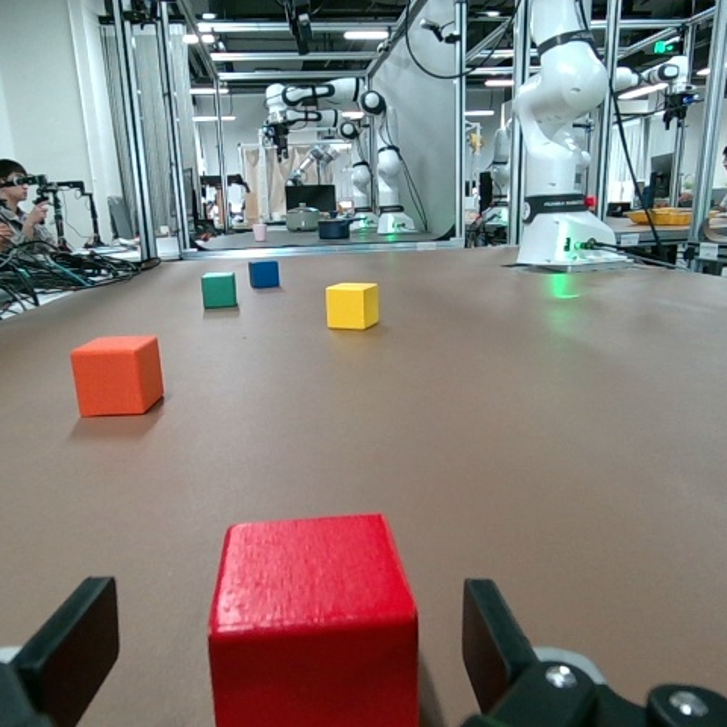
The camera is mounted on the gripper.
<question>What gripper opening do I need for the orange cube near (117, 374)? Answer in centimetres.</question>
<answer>Around 6.1 centimetres.</answer>
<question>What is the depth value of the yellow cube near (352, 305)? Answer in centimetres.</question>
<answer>Around 69.4 centimetres.</answer>
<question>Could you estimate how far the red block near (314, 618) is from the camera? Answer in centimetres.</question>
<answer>Around 13.7 centimetres.</answer>
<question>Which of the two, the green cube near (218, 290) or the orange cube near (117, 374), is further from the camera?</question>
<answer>The green cube.</answer>
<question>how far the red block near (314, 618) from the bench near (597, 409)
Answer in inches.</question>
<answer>Around 12.8 inches.</answer>
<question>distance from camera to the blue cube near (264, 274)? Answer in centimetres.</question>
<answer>Around 116.0 centimetres.</answer>
